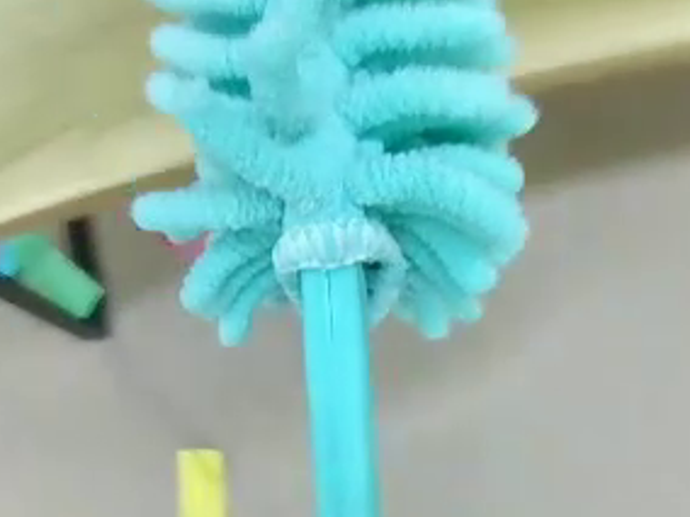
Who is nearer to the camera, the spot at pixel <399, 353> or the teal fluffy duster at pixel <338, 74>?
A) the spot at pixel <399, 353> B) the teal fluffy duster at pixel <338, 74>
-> B
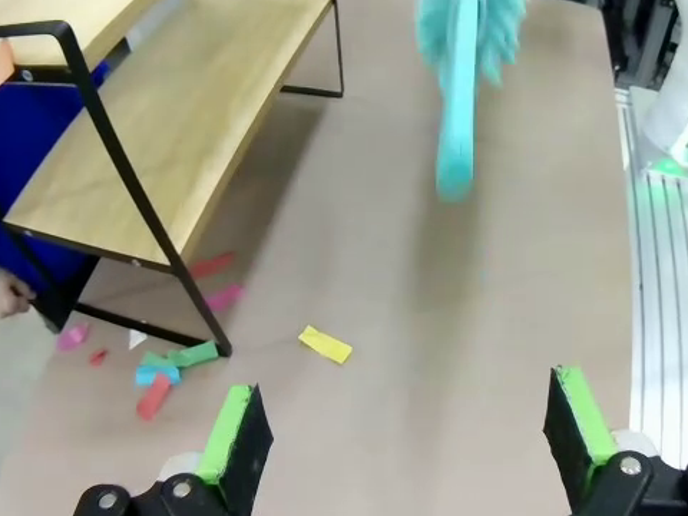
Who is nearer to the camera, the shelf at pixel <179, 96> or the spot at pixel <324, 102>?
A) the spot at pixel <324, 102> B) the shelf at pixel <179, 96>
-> B
